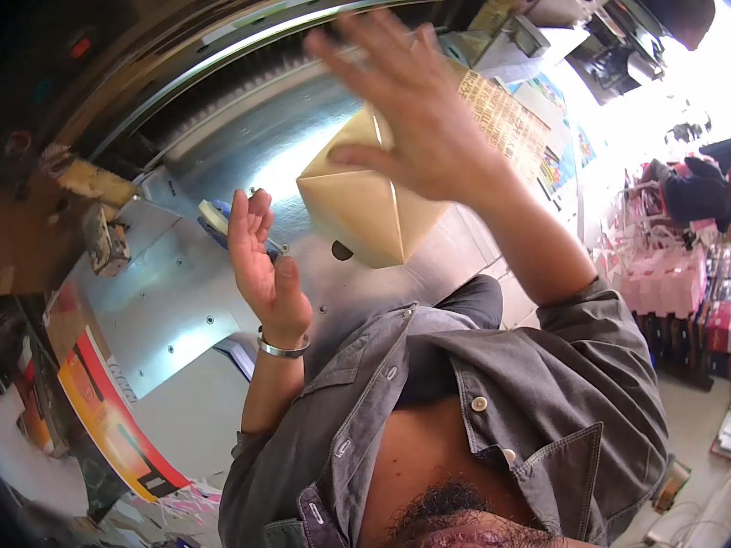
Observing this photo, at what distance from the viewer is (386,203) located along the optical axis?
31.7cm

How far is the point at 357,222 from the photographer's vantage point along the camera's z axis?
0.333 meters

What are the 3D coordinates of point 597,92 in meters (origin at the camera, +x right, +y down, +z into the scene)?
(1.440, -1.165, 1.037)

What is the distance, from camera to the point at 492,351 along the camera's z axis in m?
0.221

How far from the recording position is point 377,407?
0.202 m

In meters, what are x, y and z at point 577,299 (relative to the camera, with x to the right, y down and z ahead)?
(0.223, 0.027, 0.237)

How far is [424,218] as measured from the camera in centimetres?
32.7

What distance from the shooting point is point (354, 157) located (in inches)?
7.43

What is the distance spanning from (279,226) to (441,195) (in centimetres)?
36.4

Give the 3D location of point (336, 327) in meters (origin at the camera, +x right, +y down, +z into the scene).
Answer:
(-0.060, 0.112, 0.586)

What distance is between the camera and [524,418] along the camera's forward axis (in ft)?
0.505

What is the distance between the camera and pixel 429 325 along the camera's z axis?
0.343m

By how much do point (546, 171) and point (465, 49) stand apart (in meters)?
0.359

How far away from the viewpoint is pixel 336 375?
0.270 metres
